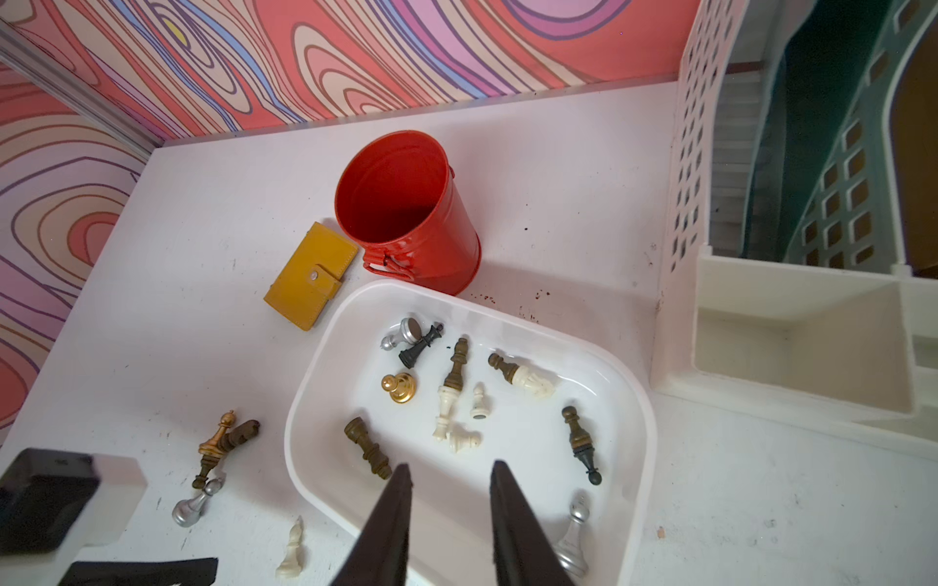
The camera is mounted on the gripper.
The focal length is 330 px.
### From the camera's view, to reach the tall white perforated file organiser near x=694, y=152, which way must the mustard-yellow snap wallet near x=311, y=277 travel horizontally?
Right

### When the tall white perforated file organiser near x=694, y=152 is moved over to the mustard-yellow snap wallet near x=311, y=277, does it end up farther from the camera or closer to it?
Farther

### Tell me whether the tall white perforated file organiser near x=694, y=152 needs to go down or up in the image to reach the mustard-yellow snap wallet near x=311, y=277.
Down

